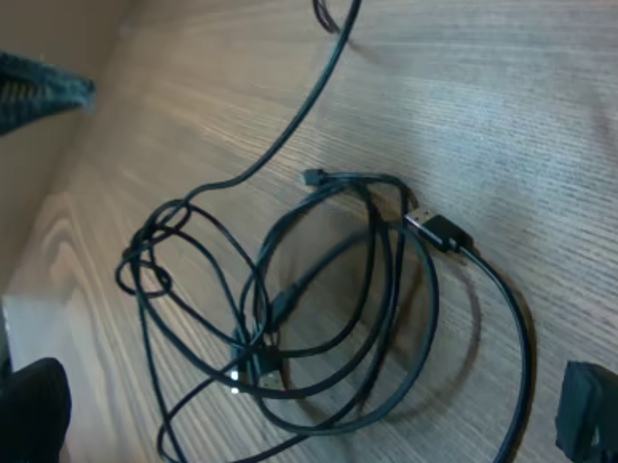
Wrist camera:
(1) The small connector at x=446, y=237 sits on which side of the fingers, left or right?
[A] left
[B] right
Solution: [B] right
(2) remaining gripper advance to the small connector at x=446, y=237?
[A] 0.096 metres
[B] 0.143 metres
[C] 0.065 metres
Solution: [B] 0.143 metres
